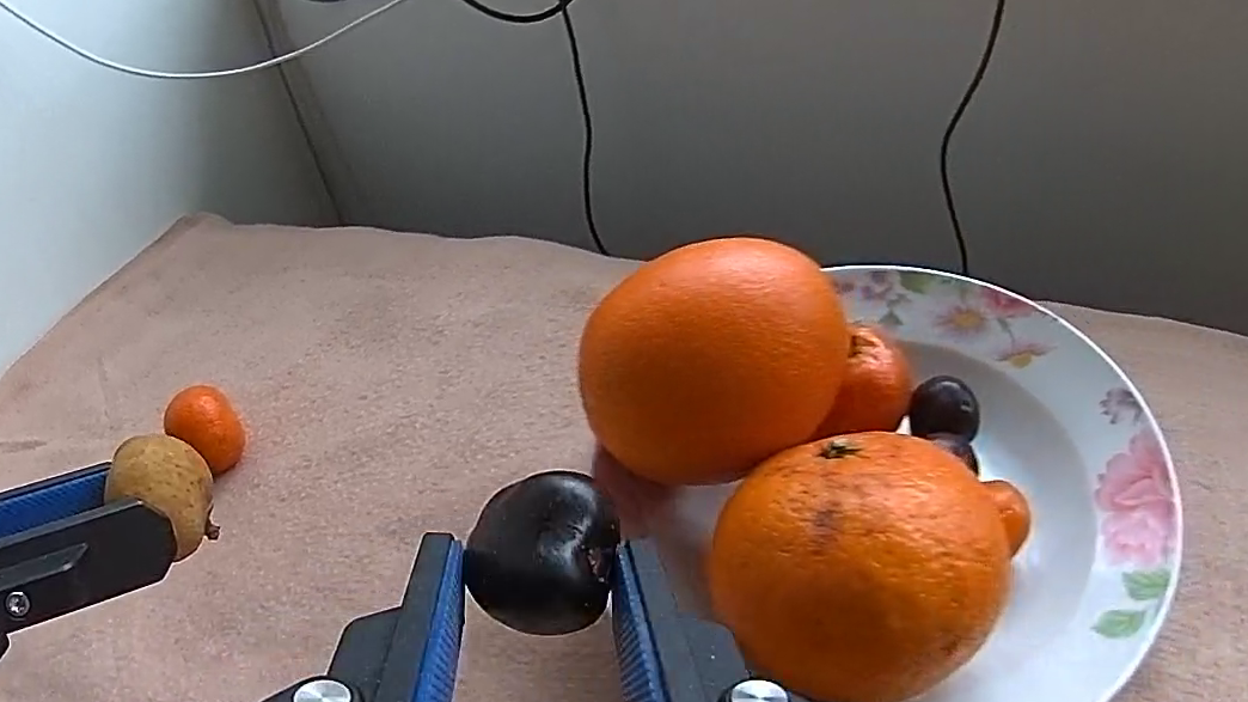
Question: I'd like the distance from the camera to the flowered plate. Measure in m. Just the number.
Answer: 0.157

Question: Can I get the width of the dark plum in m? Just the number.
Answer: 0.024

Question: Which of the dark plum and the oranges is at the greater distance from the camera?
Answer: oranges

